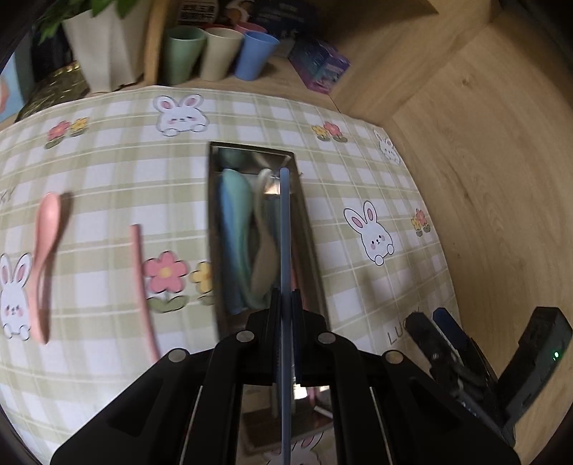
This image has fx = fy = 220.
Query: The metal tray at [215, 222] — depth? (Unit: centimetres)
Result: 17.4 centimetres
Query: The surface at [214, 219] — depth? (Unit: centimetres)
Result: 17.4 centimetres
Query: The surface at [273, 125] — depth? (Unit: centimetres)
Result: 30.8 centimetres
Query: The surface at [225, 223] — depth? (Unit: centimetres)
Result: 20.2 centimetres
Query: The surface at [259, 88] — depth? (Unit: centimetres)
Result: 37.5 centimetres
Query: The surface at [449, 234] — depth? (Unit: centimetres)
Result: 38.1 centimetres
